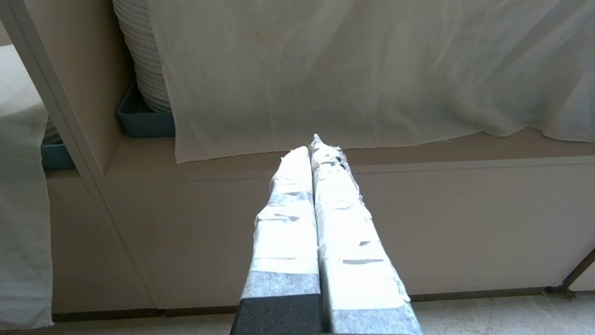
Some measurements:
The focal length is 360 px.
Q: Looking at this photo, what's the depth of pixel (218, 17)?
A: 17.1 inches.
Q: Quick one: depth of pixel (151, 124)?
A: 20.3 inches.
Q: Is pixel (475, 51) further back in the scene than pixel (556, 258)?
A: No.
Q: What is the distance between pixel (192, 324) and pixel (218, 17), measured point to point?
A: 23.4 inches.
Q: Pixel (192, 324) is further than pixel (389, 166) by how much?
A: 8.7 inches.
